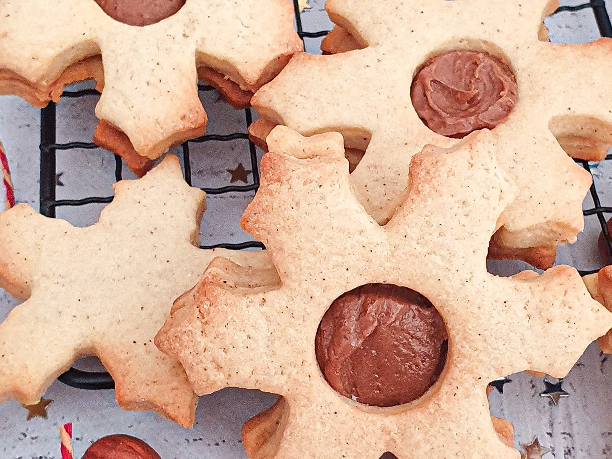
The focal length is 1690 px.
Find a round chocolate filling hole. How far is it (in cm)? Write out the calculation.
Position in the image: (381, 344)
Endpoints: (315, 344), (447, 344)
Size in pixels = 447 - 315 = 132 px
Physical size ≈ 2.7 cm
Distance from the camera = focal length * physical size / size in pixels = 1690 * 2.7 / 132 = 34.6 cm
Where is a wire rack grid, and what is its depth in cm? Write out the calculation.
Position in the image: (312, 24)
Endpoints: (39, 158), (605, 14)
Size in pixels = sqrt((605 - 39)^2 + (158 - 14)^2) = 584 px
Physical size ≈ 14.0 cm
Distance from the camera = focal length * physical size / size in pixels = 1690 * 14.0 / 584 = 40.5 cm
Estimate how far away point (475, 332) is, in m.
0.341
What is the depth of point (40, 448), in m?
0.363
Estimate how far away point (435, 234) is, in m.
0.342
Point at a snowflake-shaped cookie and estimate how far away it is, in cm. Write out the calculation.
Position in the image: (347, 262)
Endpoints: (242, 431), (510, 197)
Size in pixels = sqrt((510 - 242)^2 + (431 - 197)^2) = 356 px
Physical size ≈ 7.2 cm
Distance from the camera = focal length * physical size / size in pixels = 1690 * 7.2 / 356 = 34.2 cm
